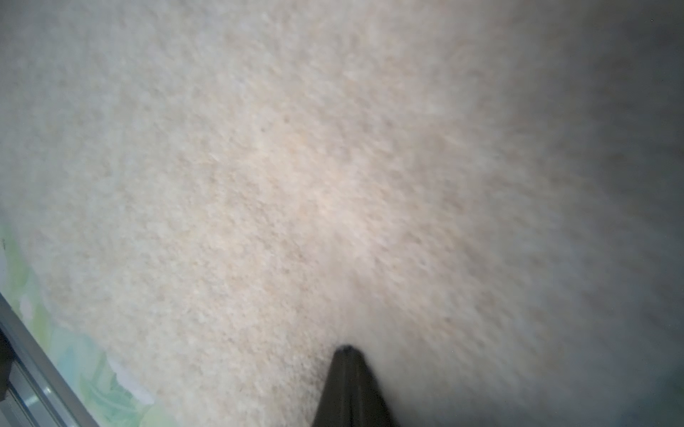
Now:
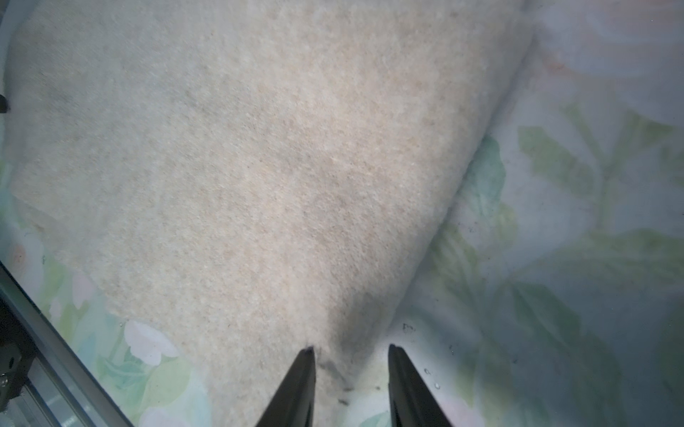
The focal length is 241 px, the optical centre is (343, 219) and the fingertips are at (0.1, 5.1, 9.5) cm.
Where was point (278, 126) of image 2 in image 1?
[325, 46]
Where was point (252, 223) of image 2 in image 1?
[275, 239]
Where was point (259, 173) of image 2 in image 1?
[284, 146]
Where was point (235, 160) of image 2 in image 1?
[239, 112]
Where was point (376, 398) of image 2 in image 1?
out of view
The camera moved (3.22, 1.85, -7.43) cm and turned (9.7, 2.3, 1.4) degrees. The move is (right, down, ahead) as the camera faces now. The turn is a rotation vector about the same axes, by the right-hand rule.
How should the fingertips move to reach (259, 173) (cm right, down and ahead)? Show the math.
In image 1: (284, 146)
Lens distortion: small
Without the rotation = (284, 146) rotated by (-9.7, -2.3, -1.4) degrees = (275, 190)
Shift in y = 190 − 173 = 17 px
Pixels from centre = 190 − 219 = -29 px
Depth = (focal length × move down − pixels from centre × move ahead) / shift = (241 × 1.85 − (-29) × (-7.43)) / 17 = (445.85 − 215.47) / 17 = 230.38 / 17 = 13.6 cm
Right of the camera ≈ -4.7 cm
Down from the camera ≈ -2.4 cm
Offset = (right, down, depth) − fingertips = (-4.7, -2.4, 13.6) − (0.1, 5.1, 9.5) = (-4.8, -7.5, 4.1) cm
Between the fingers? no
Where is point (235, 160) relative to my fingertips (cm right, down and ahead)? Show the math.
In image 1: (239, 112)
Lens distortion: small
Without the rotation = (239, 112) rotated by (-9.7, -2.3, -1.4) degrees = (232, 159)
Shift in x = 232 − 235 = -3 px, too small to triangulate
Estimated depth ≈ 14.6 cm
Right of the camera ≈ -6.6 cm
Down from the camera ≈ -3.3 cm
Offset = (right, down, depth) − fingertips = (-6.6, -3.3, 14.6) − (0.1, 5.1, 9.5) = (-6.7, -8.4, 5.1) cm
Between the fingers? no
